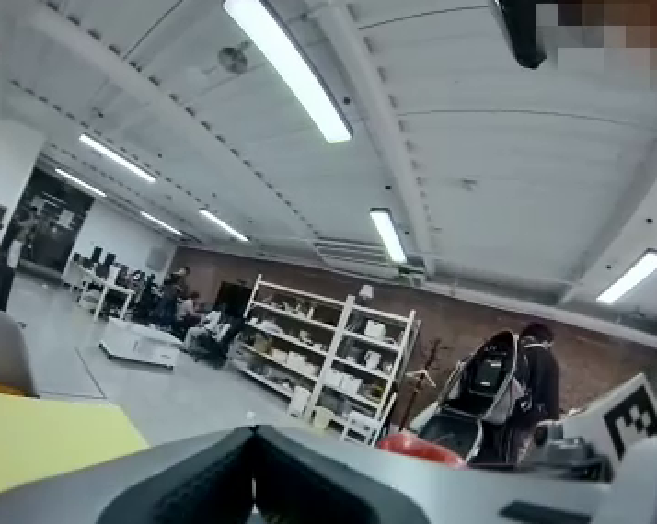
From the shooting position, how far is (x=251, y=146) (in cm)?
303.7

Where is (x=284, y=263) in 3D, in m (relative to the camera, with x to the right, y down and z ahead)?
(-0.832, 0.028, 5.335)

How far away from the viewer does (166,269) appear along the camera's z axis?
480.2cm

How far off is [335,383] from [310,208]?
2.676 m

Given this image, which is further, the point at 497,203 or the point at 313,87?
the point at 497,203

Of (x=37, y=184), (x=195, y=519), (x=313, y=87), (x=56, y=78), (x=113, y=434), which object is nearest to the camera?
(x=195, y=519)

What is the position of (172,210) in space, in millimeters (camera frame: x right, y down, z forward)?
(-2849, -1039, 4632)

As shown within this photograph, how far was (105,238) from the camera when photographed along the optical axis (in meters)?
3.875

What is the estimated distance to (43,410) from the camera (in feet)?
1.081

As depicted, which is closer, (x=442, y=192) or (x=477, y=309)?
(x=442, y=192)

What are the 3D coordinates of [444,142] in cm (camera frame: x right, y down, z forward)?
(98.5, -98.3, 230.4)

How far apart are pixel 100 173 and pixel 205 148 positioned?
9.021 ft

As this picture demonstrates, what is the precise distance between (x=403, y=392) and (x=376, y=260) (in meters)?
2.108

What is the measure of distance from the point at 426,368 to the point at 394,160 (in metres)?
3.020

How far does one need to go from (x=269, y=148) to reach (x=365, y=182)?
112.5cm

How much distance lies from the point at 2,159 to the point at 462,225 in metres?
6.756

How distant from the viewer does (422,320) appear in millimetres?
4475

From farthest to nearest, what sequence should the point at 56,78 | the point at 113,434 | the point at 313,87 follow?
1. the point at 56,78
2. the point at 313,87
3. the point at 113,434

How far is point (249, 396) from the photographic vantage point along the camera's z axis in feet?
11.990

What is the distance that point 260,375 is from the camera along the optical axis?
440.0 cm

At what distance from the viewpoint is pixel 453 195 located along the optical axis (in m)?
2.909

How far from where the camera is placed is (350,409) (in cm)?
391.7

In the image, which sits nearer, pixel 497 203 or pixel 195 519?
pixel 195 519
